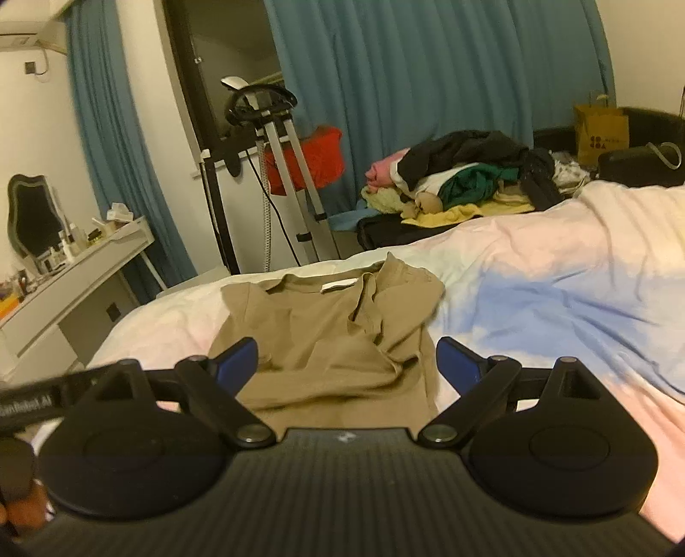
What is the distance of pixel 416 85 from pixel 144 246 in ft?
5.467

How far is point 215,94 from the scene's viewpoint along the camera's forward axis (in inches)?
60.57

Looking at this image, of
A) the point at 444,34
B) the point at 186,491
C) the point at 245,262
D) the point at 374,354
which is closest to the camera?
the point at 186,491

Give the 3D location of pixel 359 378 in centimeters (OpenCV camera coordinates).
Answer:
(0.9, 9.8, 27.4)

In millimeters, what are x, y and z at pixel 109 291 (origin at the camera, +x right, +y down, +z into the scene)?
(-1553, 144, 1630)

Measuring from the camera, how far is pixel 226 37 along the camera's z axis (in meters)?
1.368

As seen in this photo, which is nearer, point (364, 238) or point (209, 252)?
point (364, 238)

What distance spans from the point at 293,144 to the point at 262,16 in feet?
3.376

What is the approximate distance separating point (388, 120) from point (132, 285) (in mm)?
1898

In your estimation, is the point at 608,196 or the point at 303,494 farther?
the point at 608,196

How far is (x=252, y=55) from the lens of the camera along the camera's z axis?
1.416 metres

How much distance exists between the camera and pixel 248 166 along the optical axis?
157.0 centimetres

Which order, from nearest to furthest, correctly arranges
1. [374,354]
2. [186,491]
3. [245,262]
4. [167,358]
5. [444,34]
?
[186,491] < [374,354] < [167,358] < [444,34] < [245,262]

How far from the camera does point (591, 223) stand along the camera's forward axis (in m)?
0.381

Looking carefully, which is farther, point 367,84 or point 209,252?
point 209,252

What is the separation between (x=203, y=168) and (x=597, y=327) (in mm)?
1207

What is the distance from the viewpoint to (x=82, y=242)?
1368 millimetres

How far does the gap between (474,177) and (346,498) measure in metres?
1.081

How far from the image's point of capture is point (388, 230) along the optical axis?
3.593 feet

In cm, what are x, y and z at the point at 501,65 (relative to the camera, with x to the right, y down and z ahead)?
(71.7, -95.8, 113.9)

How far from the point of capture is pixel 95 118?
140.5 centimetres

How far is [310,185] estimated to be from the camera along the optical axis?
113.7 cm

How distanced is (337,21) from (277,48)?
1.014 feet
